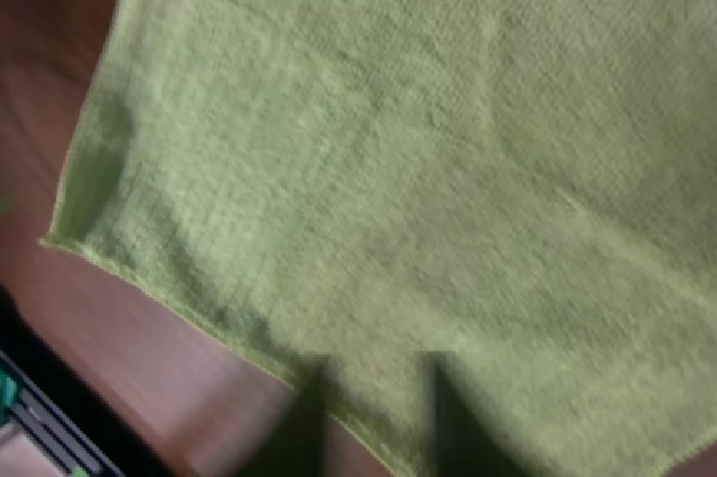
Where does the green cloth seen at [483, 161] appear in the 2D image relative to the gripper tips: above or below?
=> Above.
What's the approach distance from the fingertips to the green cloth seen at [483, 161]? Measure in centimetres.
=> Approximately 9.8 cm.
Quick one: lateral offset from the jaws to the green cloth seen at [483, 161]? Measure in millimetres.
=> 41 mm right.
